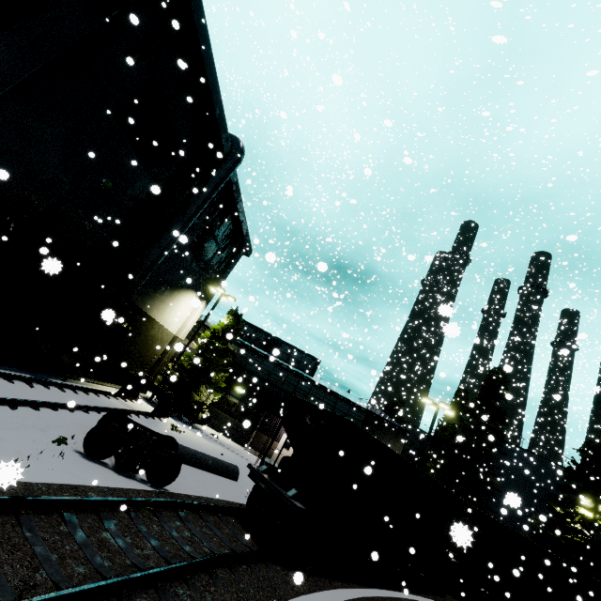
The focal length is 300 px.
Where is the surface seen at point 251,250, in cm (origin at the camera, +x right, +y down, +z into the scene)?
(-486, -495, 2961)

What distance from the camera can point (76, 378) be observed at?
16344 mm

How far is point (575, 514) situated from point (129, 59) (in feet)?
138

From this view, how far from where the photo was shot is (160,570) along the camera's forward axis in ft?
16.9

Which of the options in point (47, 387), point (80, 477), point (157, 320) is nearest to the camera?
point (80, 477)

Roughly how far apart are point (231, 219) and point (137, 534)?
72.8ft

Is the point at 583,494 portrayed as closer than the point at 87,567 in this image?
No

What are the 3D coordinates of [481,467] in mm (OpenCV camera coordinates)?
(19758, 18218, 32844)

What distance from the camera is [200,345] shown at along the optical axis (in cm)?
2489

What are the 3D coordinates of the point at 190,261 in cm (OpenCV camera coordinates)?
(-819, -289, 2230)

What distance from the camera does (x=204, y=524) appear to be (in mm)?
8258

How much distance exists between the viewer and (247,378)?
27.7 m

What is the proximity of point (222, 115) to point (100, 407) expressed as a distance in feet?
51.6

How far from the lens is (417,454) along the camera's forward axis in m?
51.5

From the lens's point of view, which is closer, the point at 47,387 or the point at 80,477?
the point at 80,477

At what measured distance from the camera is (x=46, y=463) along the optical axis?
716 cm

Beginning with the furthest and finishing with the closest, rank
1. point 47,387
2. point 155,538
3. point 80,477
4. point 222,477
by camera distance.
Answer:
point 222,477, point 47,387, point 80,477, point 155,538

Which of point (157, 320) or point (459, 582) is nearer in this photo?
point (459, 582)

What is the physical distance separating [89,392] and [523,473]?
137 feet

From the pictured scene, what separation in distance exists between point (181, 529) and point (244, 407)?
20.0 m

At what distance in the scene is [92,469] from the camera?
8094 mm

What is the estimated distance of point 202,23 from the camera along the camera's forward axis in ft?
41.7

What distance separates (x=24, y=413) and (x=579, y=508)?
39722mm
